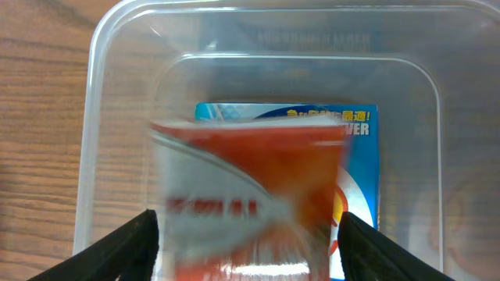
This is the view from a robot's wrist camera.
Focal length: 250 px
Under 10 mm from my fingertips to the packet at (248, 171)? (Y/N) N
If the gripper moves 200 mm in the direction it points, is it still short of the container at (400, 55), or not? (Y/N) N
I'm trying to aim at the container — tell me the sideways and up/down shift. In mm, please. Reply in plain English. 101 mm to the right and 52 mm up should do it.
